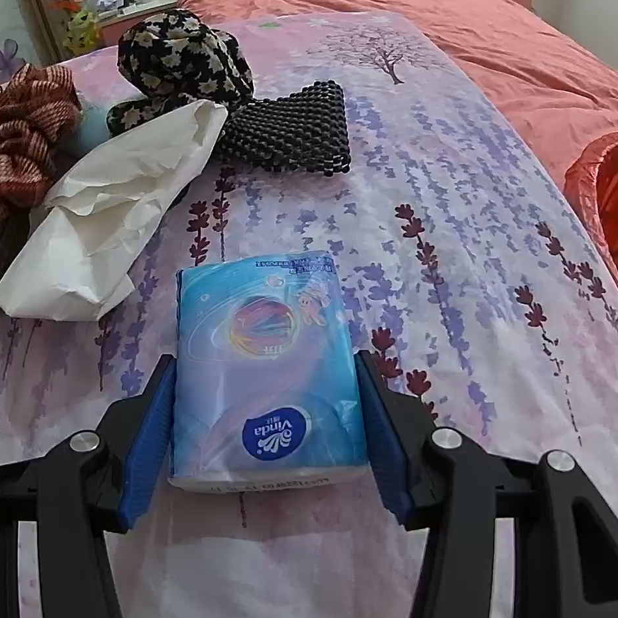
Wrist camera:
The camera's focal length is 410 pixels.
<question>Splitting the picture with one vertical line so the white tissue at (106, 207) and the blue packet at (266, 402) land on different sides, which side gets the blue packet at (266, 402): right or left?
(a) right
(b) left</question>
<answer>a</answer>
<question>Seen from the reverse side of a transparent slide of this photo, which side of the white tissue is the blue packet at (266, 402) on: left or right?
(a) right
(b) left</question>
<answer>b</answer>
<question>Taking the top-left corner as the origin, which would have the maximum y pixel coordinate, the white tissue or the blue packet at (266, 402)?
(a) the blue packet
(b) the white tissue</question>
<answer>a</answer>
